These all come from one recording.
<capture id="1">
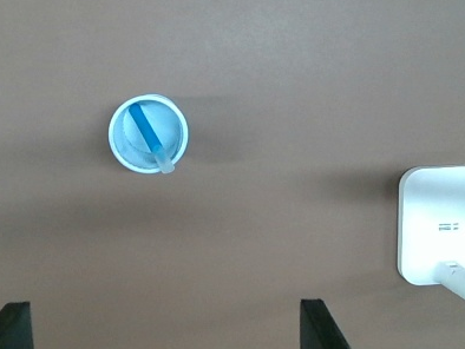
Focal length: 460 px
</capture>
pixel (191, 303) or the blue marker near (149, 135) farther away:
pixel (191, 303)
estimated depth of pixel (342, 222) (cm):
65.9
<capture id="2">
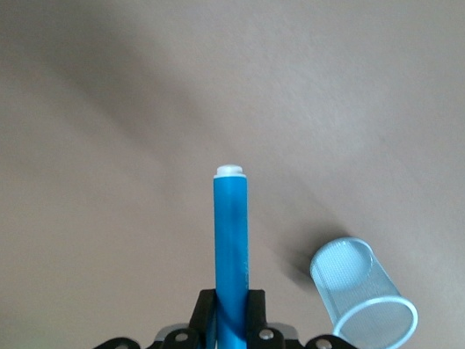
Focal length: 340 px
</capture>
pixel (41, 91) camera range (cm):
29.8
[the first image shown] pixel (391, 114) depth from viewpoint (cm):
63.4
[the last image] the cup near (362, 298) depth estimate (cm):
31.3
